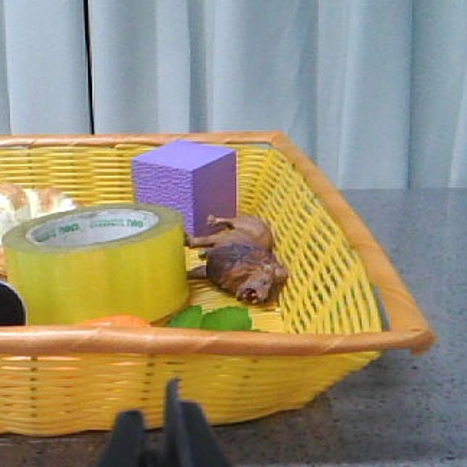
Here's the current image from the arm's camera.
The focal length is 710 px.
1. Does this frame include the tape? Answer in JSON.
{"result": true}
2. How far do the fingertips need to slide left or right to match up with the purple cube seen at (185, 183) in meters? Answer in JSON. Count right as positive.
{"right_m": 0.022}
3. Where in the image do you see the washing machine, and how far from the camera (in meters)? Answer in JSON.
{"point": null, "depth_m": null}
